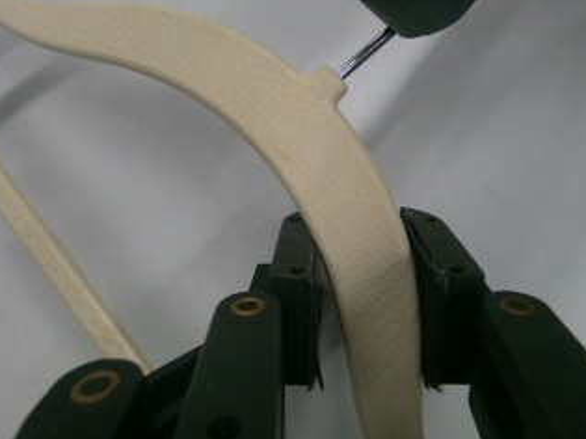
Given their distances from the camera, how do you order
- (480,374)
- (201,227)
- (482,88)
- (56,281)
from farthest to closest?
(482,88) → (201,227) → (56,281) → (480,374)

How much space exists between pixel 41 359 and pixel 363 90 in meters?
0.12

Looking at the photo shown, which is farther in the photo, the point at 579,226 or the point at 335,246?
the point at 579,226

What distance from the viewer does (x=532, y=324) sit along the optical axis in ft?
0.20

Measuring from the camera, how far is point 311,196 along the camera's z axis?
0.251 ft

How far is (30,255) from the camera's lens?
10.7 cm

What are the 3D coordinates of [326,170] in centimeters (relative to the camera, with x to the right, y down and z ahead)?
(0.6, -0.9, 7.6)

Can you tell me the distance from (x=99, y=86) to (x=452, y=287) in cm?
11.5

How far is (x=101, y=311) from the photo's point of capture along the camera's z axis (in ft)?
0.28

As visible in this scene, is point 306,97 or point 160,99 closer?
point 306,97

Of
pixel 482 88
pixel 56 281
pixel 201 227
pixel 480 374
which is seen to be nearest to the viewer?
pixel 480 374

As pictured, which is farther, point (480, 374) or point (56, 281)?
point (56, 281)

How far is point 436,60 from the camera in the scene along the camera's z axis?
0.455ft

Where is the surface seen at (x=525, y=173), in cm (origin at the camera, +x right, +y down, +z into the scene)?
(7.6, -1.5, 12.6)

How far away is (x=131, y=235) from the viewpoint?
112mm

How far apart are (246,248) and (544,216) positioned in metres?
0.09

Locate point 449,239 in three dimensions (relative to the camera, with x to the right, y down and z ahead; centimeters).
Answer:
(3.1, 0.4, 7.9)

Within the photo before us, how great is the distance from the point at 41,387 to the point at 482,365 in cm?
9.8

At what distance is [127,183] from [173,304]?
0.04m

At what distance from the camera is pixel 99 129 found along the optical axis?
0.12 metres

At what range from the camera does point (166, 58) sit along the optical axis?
8.0 centimetres

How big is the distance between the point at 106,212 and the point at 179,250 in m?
0.02

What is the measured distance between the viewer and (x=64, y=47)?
8.6 cm
